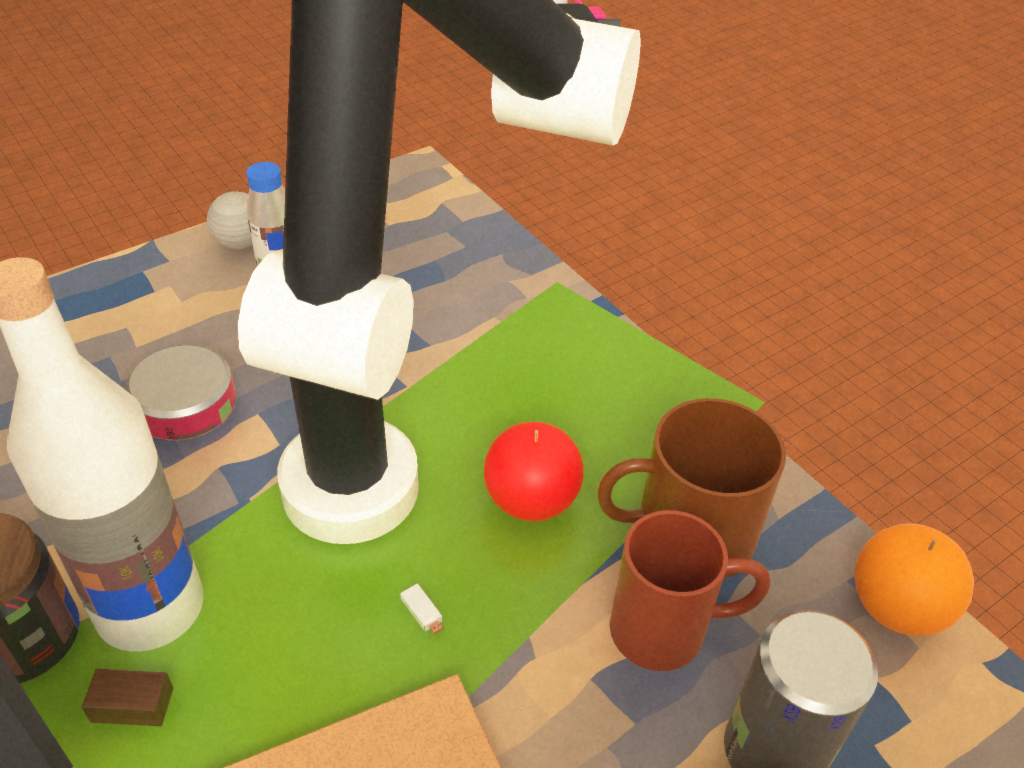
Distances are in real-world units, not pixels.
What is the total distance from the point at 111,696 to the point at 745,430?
18.58 inches

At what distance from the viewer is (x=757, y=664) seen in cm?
57.3

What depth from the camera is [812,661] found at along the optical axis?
0.562m

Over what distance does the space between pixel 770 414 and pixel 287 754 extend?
1.530m

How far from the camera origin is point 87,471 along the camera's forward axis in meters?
0.557

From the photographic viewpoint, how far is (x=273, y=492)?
2.583 ft

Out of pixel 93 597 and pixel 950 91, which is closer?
pixel 93 597

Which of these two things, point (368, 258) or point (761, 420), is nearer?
point (368, 258)

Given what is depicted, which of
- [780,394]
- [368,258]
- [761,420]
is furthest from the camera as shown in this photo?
[780,394]

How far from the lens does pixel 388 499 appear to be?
29.21 inches

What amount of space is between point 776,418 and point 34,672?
157.1 cm

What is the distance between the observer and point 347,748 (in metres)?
0.619

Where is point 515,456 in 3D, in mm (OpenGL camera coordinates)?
(3, -53, -734)

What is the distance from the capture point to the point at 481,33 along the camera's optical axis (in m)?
0.623

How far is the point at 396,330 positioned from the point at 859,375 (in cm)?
162.3

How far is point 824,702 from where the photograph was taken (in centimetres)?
54.4

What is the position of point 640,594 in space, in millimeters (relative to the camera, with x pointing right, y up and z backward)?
(82, -135, -638)

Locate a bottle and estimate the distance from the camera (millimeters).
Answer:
(94, 475), 560 millimeters
